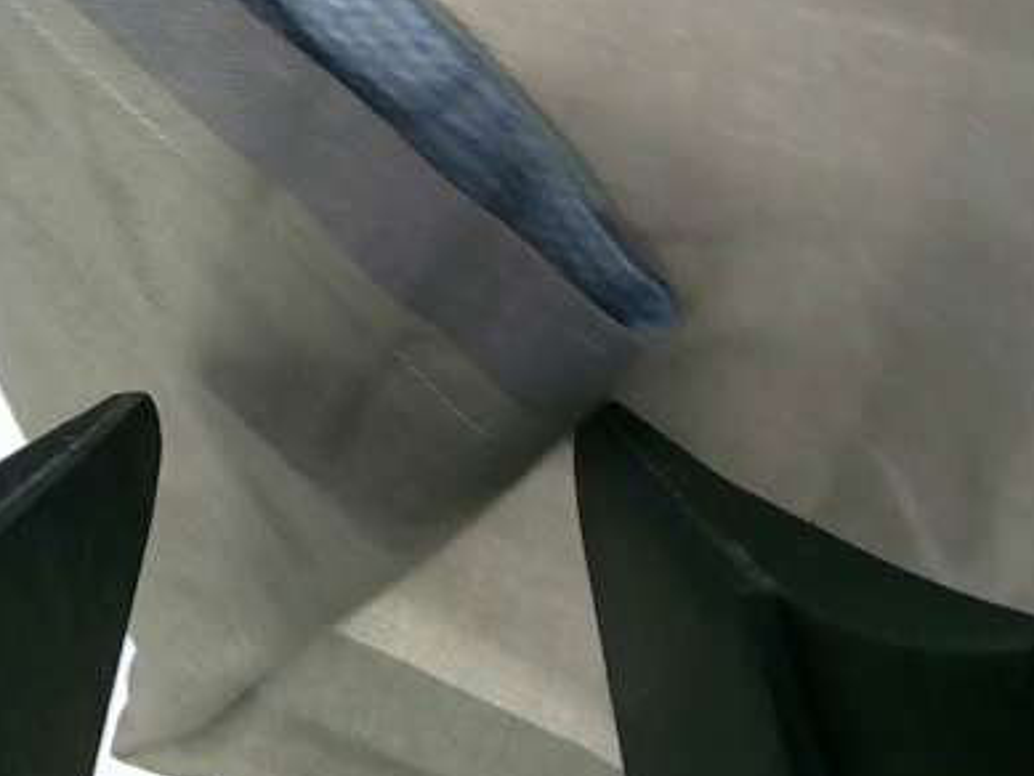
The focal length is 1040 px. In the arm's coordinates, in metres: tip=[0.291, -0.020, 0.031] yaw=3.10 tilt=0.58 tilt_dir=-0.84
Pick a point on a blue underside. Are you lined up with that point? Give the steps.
Blue underside: at (365, 46)
Going straight down, the gripper lands at: (398, 382)
Error right in the image ≈ -0.004 m
Error up in the image ≈ 0.051 m
Image right, in the arm's axes = (cos(yaw), sin(yaw)) = (cos(3.10), sin(3.10)) = (-0.999, 0.042)
Image up, in the arm's axes = (-sin(yaw), cos(yaw)) = (-0.042, -0.999)
Move = error right * image right + error up * image up = -0.004 * (-0.999, 0.042) + 0.051 * (-0.042, -0.999) = (0.002, -0.051) m
Target = tip + move = (0.291, -0.020) + (0.002, -0.051) = (0.293, -0.071) m
Length of the move = sqrt(0.002^2 + (-0.051)^2) = 0.051 m
Lined up (within 0.02 m)? 0.051 >= 0.02, so no
